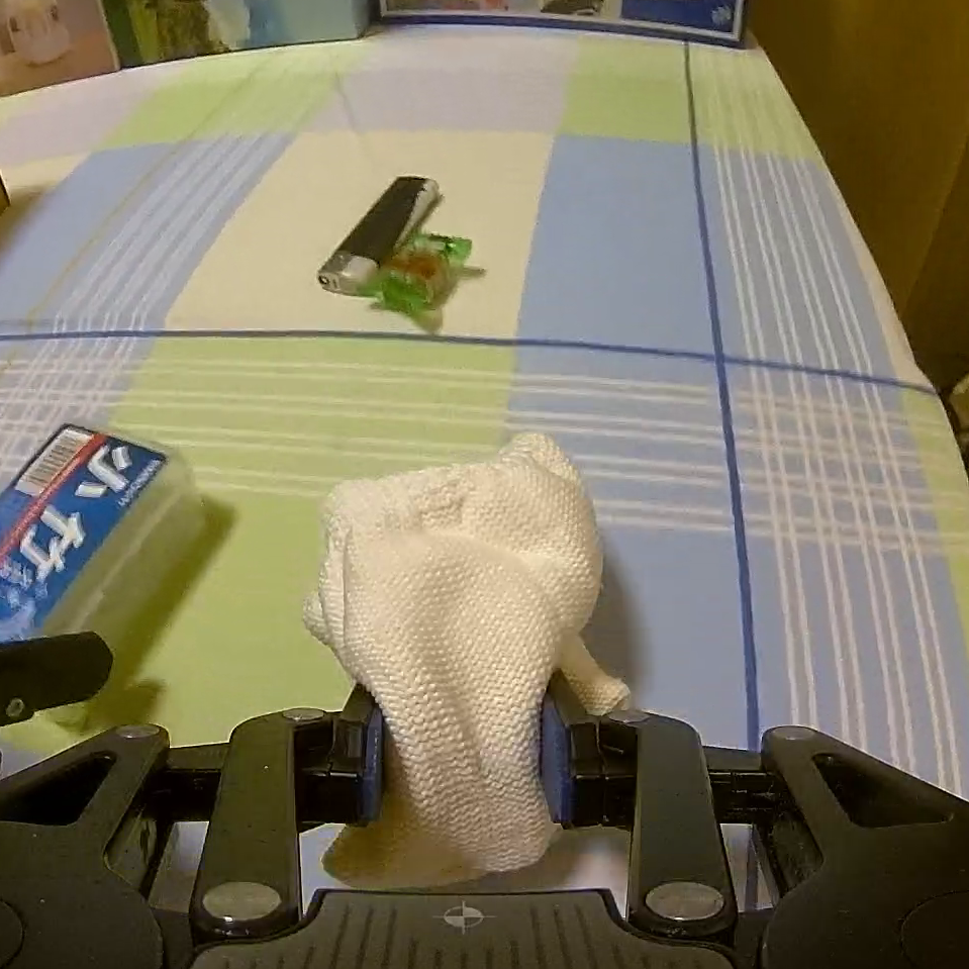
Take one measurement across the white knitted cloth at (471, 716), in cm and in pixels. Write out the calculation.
Real span ≈ 7.6 cm
Edge pixels: (450, 466), (484, 872)
Apparent span = √((484 − 450)² + (872 − 466)²) = 407 px
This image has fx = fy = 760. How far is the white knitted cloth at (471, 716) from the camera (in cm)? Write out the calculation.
Distance = focal length × real span ÷ apparent span = 760 × 7.6 ÷ 407 = 14.2 cm
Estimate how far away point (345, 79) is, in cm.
44.0
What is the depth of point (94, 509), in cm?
19.7
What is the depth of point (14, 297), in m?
0.322
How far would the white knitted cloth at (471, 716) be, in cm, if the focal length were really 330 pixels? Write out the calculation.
Distance = focal length × real span ÷ apparent span = 330 × 7.6 ÷ 407 = 6.2 cm
